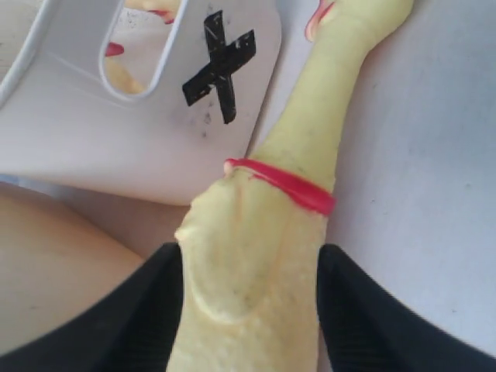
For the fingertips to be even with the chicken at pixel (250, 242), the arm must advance 2.5cm.
